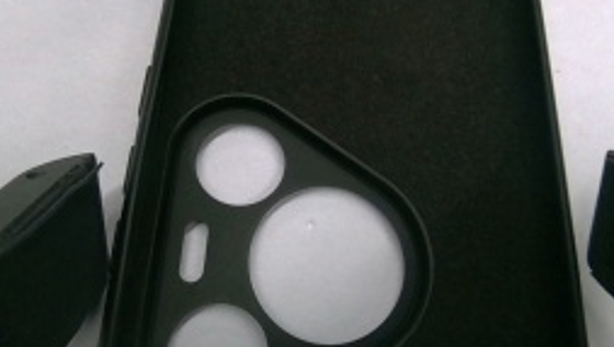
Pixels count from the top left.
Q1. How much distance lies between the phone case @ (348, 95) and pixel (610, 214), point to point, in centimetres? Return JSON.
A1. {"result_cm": 5.2}

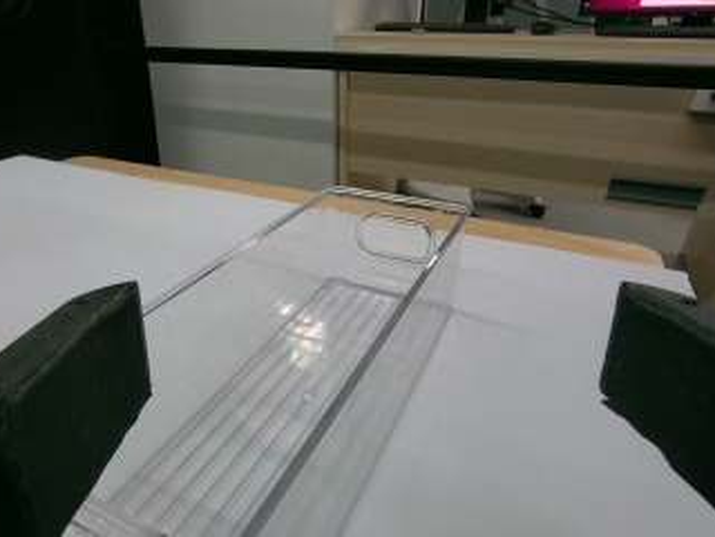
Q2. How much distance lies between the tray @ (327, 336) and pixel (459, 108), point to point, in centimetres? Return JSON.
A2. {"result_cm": 125.8}

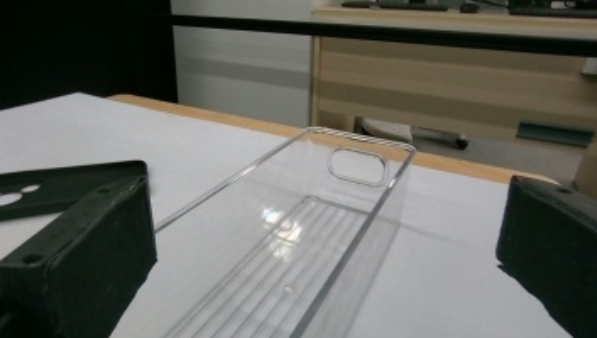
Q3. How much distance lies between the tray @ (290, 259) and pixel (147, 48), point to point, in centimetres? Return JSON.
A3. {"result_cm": 154.9}

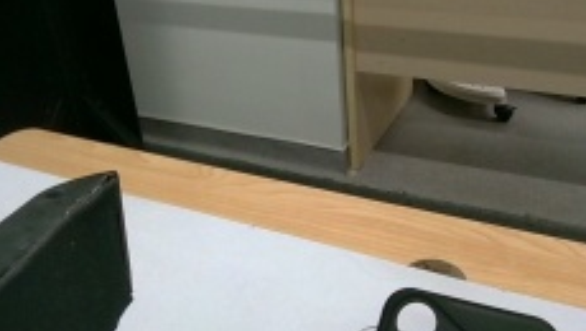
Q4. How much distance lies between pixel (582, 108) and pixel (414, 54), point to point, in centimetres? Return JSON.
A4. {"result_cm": 87.4}

